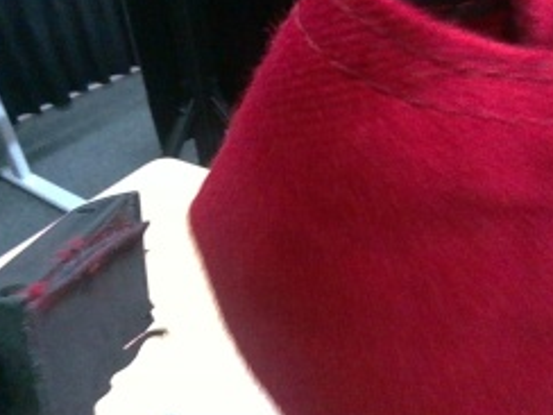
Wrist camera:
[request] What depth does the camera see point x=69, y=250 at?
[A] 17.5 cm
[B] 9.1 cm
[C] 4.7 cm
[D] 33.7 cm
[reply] B
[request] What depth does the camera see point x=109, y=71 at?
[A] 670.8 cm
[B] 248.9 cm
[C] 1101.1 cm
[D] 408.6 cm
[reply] B
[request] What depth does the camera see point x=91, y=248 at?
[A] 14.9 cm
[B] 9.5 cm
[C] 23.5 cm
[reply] B
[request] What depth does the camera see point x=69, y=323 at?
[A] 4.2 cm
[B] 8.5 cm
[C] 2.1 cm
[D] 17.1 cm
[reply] B
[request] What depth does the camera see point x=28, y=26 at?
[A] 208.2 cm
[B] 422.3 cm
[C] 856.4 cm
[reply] A
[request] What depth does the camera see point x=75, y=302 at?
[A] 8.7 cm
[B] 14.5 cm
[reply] A
